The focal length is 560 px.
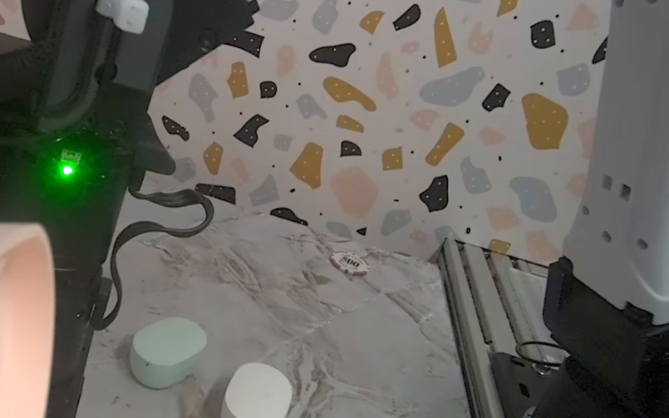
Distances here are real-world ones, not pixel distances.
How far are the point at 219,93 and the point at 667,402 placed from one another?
1.688 feet

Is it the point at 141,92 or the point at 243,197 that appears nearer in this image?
the point at 141,92

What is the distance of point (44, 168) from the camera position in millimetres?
174

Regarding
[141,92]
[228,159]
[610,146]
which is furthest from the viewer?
[228,159]

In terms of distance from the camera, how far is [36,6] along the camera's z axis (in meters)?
0.15

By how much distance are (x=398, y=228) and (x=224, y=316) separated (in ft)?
1.12

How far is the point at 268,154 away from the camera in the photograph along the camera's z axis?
0.73 metres

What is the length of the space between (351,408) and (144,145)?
30.2 cm

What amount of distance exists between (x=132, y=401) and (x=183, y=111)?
43.5 centimetres

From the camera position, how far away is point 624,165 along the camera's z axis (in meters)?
0.34

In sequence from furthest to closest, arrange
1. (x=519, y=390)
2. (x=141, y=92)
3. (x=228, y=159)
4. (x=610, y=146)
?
(x=228, y=159) → (x=519, y=390) → (x=610, y=146) → (x=141, y=92)

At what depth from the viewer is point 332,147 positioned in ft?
2.39

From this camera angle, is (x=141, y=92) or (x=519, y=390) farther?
(x=519, y=390)

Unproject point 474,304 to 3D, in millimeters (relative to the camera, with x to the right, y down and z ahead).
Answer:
(130, 92, 637)

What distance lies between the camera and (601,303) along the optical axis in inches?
15.07

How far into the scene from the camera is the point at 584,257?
0.38 meters

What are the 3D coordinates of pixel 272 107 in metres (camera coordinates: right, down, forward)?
(-0.083, -0.118, 0.711)

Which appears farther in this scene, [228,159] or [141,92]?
[228,159]

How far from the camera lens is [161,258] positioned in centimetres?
51.8

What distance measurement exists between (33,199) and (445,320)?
18.32 inches

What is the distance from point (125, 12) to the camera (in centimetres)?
14.7

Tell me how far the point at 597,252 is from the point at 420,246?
1.316 ft

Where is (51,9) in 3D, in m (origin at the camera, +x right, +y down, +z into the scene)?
(-0.084, -0.057, 0.152)
